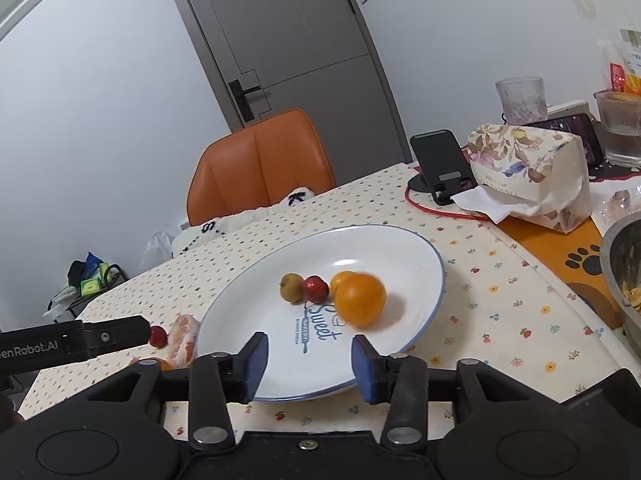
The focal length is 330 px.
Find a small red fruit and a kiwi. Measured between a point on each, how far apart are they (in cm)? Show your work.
Small red fruit: pixel (315, 289), depth: about 28.9 cm
Kiwi: pixel (291, 287), depth: about 30.3 cm
Offset in the image plane: about 2.2 cm
Depth offset = 30.3 - 28.9 = 1.4 cm
Total distance = sqrt(offset in the image plane^2 + depth offset^2) = sqrt(2.2^2 + 1.4^2) = 2.6 cm
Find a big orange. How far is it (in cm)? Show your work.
Pixel: (359, 299)
Edges: (348, 323), (372, 275)
Span in pixels = sqrt((372 - 348)^2 + (323 - 275)^2) = 54 px
Actual span: about 4.0 cm
Depth = focal length * actual span / span in pixels = 330 * 4.0 / 54 = 24.4 cm
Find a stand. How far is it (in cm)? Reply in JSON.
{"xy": [442, 165], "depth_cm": 39.7}
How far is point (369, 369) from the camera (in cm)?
9.6
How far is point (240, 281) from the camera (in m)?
0.327
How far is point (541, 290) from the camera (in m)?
0.201
